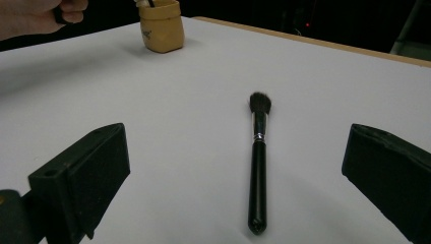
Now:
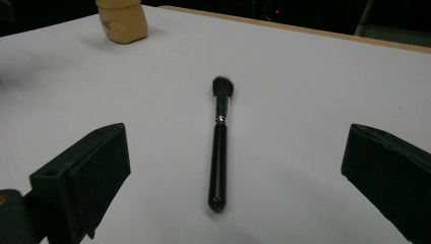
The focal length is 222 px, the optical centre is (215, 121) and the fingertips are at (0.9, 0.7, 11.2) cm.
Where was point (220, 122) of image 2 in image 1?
[259, 140]
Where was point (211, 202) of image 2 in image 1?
[252, 224]
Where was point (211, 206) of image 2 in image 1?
[252, 228]
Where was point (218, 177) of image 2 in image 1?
[258, 197]
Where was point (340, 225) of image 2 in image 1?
out of view
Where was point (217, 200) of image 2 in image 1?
[257, 222]
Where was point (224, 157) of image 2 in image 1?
[263, 176]
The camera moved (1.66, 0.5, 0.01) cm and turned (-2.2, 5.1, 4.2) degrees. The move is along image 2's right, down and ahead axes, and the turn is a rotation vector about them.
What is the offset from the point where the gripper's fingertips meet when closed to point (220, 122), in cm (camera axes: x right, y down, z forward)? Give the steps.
Match in image 1: (259, 140)
Lens distortion: small
Without the rotation = (259, 140) rotated by (2.2, -5.1, -4.2) degrees = (240, 129)
Parallax in x = 240 - 220 = 20 px
Pixels from centre = 240 - 215 = 25 px
Depth = (focal length * move right - pixels from centre * move ahead) / parallax = (222 * 1.66 - 25 * 0.01) / 20 = (368.52 - 0.25) / 20 = 368.27 / 20 = 18.4 cm
Right of the camera = (x - centre x) * depth / focal length = (220 - 215) * 18.4 / 222 = 0.4 cm
Down from the camera = (y - centre y) * depth / focal length = (122 - 121) * 18.4 / 222 = 0.1 cm
From the fingertips = (right, down, depth) - fingertips = (0.4, 0.1, 18.4) - (0.9, 0.7, 11.2) = (-0.5, -0.6, 7.2) cm
Between the fingers? no
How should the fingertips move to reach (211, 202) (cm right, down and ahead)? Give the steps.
Match in image 1: (252, 224)
Lens distortion: small
Without the rotation = (252, 224) rotated by (2.2, -5.1, -4.2) degrees = (238, 210)
Parallax in x = 238 - 211 = 27 px
Pixels from centre = 238 - 215 = 23 px
Depth = (focal length * move right - pixels from centre * move ahead) / parallax = (222 * 1.66 - 23 * 0.01) / 27 = (368.52 - 0.23) / 27 = 368.29 / 27 = 13.6 cm
Right of the camera = (x - centre x) * depth / focal length = (211 - 215) * 13.6 / 222 = -0.2 cm
Down from the camera = (y - centre y) * depth / focal length = (202 - 121) * 13.6 / 222 = 5.0 cm
From the fingertips = (right, down, depth) - fingertips = (-0.2, 5.0, 13.6) - (0.9, 0.7, 11.2) = (-1.1, 4.3, 2.4) cm
Between the fingers? no
